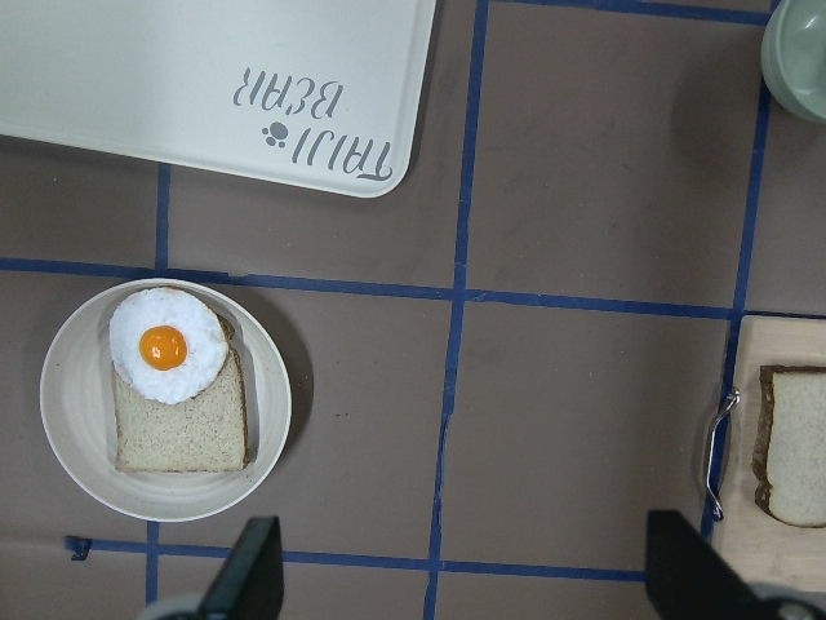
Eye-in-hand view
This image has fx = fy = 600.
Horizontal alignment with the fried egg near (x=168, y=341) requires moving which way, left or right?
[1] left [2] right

1

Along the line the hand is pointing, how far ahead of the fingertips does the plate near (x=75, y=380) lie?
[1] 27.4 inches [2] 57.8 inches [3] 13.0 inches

3

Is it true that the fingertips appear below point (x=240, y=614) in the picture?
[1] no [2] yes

1

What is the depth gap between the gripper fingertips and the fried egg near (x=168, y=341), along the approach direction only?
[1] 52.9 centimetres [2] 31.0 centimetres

2

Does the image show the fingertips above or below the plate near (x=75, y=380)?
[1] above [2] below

2

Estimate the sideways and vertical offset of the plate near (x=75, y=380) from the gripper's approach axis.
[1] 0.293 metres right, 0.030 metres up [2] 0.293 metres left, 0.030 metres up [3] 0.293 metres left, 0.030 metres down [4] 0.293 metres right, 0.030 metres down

3

